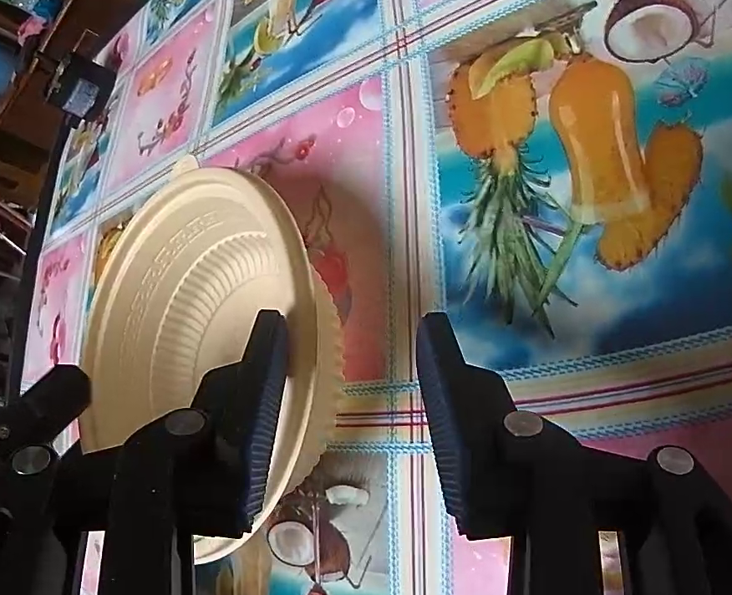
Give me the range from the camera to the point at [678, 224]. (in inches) 4.7 inches
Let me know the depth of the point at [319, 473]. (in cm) 17.6 centimeters
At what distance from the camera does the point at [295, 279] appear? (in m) 0.135 meters
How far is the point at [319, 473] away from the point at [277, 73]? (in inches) 7.6 inches
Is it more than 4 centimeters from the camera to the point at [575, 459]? yes
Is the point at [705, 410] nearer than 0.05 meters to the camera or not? no
